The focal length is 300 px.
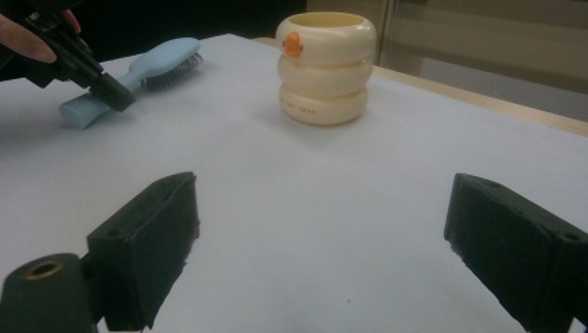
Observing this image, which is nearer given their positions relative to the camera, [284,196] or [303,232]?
[303,232]

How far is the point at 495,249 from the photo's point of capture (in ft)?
0.254

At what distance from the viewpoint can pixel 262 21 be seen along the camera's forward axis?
1.395 metres

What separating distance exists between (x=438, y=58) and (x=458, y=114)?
146.3 centimetres

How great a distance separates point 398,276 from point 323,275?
0.148ft

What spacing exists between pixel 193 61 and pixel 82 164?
0.255 metres

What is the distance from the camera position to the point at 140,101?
386mm

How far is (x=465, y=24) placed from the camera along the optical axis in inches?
56.56

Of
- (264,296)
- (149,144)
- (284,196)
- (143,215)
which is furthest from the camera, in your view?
(149,144)

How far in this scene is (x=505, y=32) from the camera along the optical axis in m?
1.348

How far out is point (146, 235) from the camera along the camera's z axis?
0.065m

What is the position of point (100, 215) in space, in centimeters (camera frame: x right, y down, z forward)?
(-14.4, 3.7, 22.4)

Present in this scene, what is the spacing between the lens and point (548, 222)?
0.067m

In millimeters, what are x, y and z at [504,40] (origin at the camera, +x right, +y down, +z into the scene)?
(961, -573, 1365)

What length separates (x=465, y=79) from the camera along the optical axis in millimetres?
1562

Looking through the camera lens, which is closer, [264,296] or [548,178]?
[264,296]

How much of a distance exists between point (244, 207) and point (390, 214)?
0.110m
